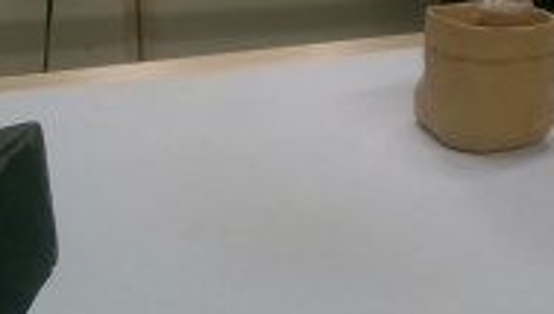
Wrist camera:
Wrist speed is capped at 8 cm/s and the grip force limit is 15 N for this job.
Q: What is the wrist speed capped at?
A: The wrist speed is capped at 8 cm/s.
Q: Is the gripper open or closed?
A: I can't tell, because the photo doesn't clearly show both sides of a gripper.
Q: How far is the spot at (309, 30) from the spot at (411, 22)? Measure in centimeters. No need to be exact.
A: 33
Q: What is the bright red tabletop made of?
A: The tabletop isn't red; it's a pale grey-white, and its material isn't clear from the photo.
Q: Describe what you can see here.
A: A pale tabletop with a light wood-coloured edge fills most of the view. A tan, soft-looking container with something pale in its top is at the upper right, and a dark object is partly in view at the left edge. Behind the table are dull greyish panels.
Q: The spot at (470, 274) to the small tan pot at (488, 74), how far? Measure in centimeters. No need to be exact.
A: 13
